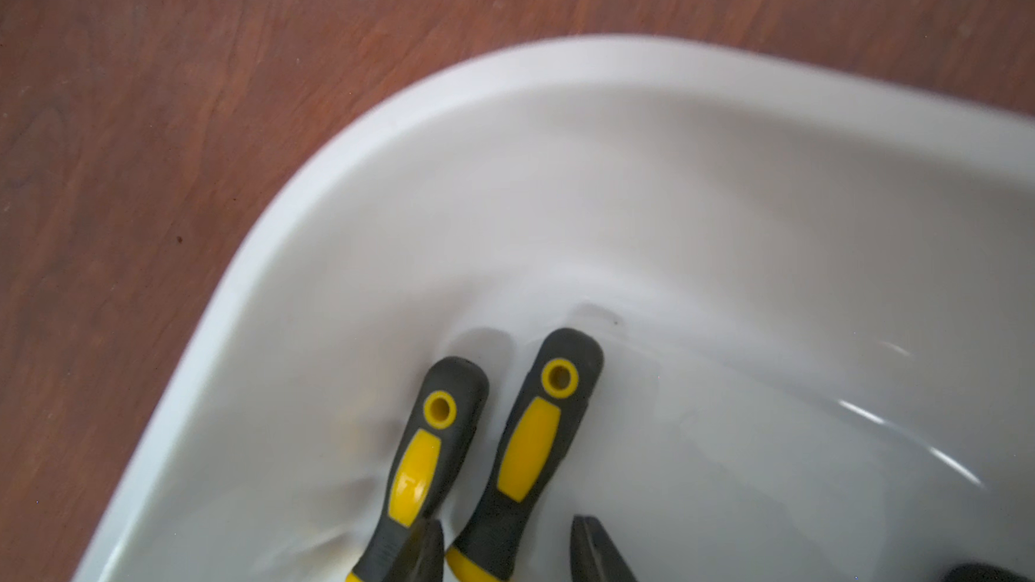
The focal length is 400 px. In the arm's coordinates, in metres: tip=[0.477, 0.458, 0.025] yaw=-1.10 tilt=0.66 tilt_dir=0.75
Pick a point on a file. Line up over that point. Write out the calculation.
File: pixel (527, 455)
Going straight down, the gripper lands at: (518, 548)
Offset right in the image ≈ 0.004 m
Offset up in the image ≈ 0.021 m
Image right, in the arm's axes = (cos(yaw), sin(yaw)) = (cos(-1.10), sin(-1.10)) = (0.454, -0.891)
Image up, in the arm's axes = (-sin(yaw), cos(yaw)) = (0.891, 0.454)
Move = offset right × image right + offset up × image up = 0.004 × (0.454, -0.891) + 0.021 × (0.891, 0.454) = (0.021, 0.006) m
Target = tip + move = (0.477, 0.458) + (0.021, 0.006) = (0.498, 0.464) m
Distance to move = √(0.021² + 0.006²) = 0.022 m
Lined up to begin with (within 0.02 m)? 0.022 ≥ 0.02, so no
